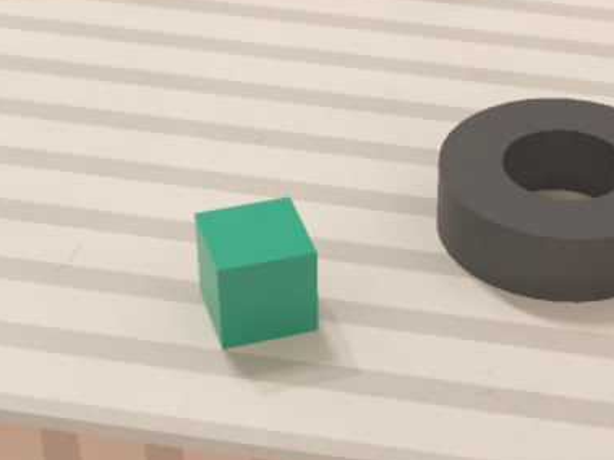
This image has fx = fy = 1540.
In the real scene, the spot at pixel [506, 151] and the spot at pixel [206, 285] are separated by 8.5 cm, point to point.
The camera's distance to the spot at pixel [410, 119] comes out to 43.6 cm.
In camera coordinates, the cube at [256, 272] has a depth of 34.7 cm.
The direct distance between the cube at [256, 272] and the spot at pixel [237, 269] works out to 0.5 cm.
